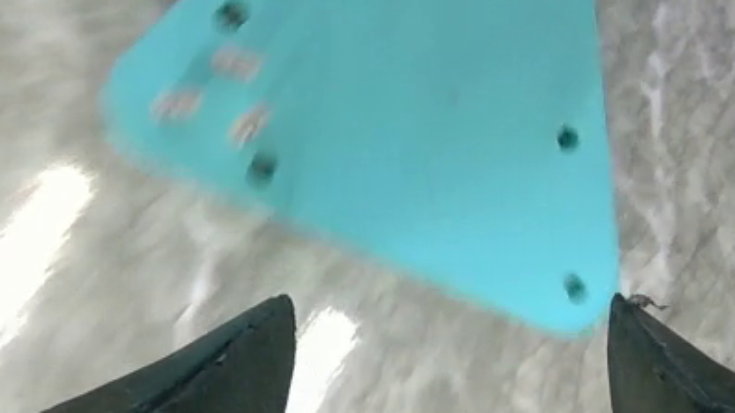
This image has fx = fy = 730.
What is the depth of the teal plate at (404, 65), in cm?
18.0
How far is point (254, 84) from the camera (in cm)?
16.9
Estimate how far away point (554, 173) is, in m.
0.201
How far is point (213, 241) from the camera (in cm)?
20.8
